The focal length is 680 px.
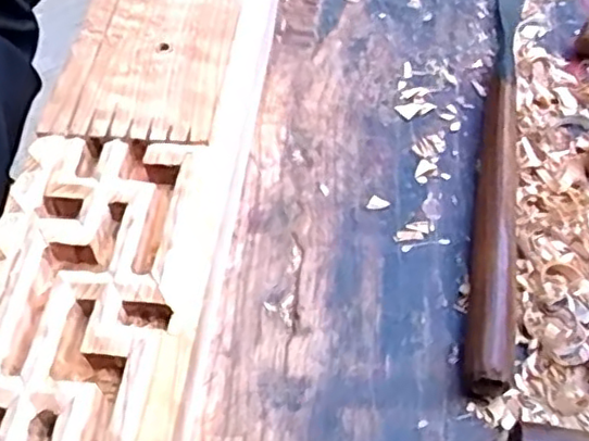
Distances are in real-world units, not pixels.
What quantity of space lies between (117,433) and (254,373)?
2.27 inches

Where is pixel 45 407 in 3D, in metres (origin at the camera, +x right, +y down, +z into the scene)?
(-0.079, 0.059, 0.216)

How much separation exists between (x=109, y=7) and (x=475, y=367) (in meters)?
0.234

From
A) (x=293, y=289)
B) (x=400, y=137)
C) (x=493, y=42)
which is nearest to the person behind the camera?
(x=293, y=289)

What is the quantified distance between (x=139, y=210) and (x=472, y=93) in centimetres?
17.2

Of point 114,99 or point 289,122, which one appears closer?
point 114,99

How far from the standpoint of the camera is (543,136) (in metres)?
0.305

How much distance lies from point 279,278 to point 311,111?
0.094 metres

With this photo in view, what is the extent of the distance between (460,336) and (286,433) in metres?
0.075

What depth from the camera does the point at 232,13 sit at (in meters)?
0.320

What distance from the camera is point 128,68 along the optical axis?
0.996 ft

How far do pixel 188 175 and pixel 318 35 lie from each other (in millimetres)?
133

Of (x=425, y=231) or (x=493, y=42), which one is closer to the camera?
(x=425, y=231)

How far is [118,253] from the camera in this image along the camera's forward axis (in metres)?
0.247

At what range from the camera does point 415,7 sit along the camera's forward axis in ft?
1.217

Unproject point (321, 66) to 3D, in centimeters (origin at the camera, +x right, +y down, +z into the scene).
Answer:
(1.4, -7.7, 34.2)

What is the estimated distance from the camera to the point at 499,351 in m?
0.232

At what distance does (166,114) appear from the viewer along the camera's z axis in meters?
0.284

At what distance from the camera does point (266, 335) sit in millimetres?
258

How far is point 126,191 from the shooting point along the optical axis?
0.262 m

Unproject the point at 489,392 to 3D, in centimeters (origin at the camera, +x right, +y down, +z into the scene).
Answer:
(6.9, 6.1, 23.4)

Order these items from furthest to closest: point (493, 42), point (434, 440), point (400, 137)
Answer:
point (493, 42) > point (400, 137) > point (434, 440)
